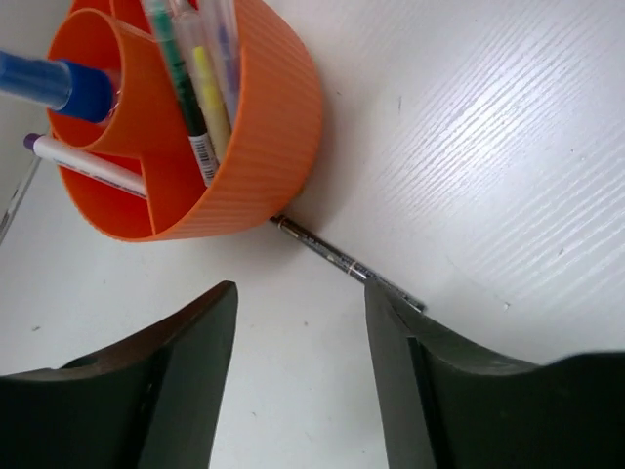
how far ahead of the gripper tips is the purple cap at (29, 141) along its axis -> about 0.109 metres
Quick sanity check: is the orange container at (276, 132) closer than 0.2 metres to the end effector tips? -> yes
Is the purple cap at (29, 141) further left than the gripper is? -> yes
